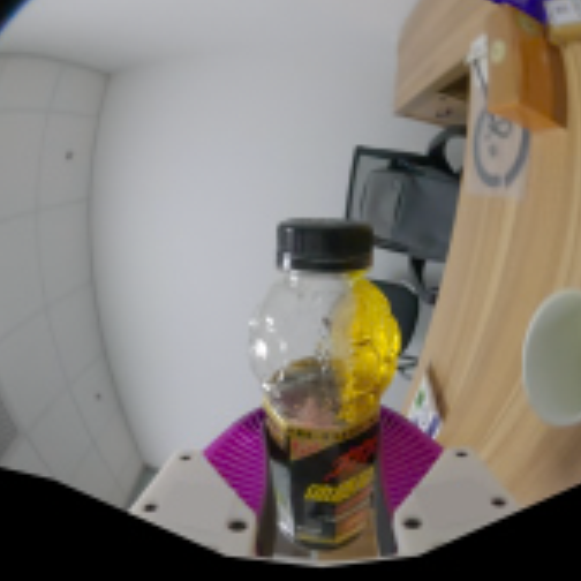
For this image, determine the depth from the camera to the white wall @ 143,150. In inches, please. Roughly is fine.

Depth: 62 inches.

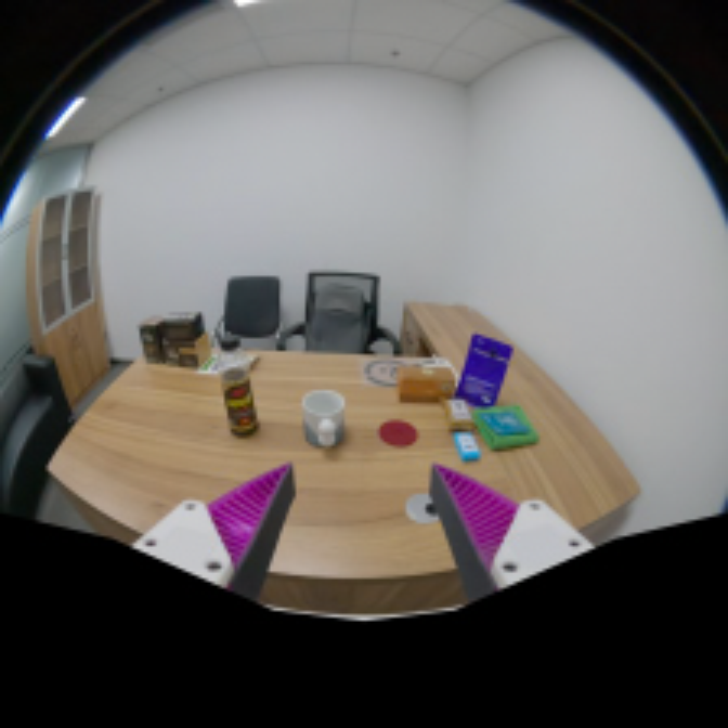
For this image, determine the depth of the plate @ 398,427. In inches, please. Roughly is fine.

Depth: 26 inches.

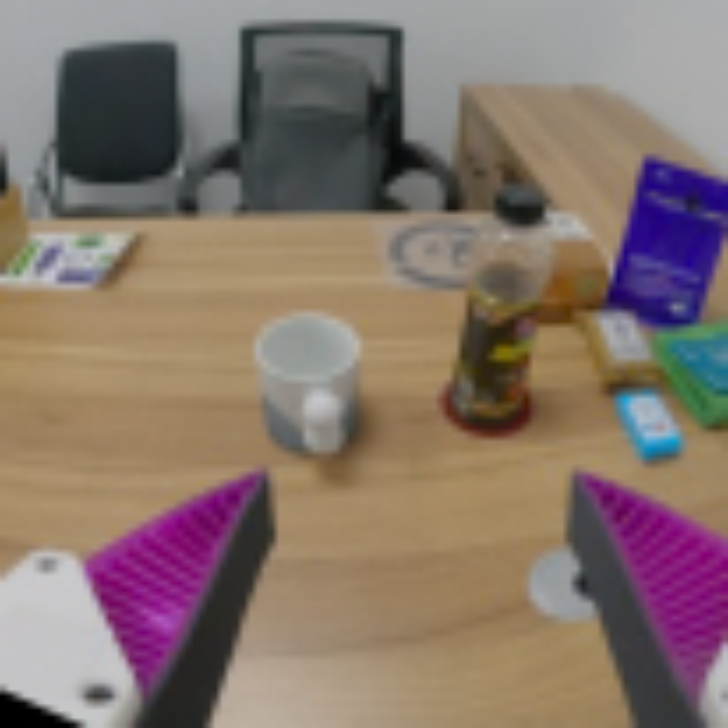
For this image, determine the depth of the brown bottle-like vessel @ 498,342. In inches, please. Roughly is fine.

Depth: 20 inches.

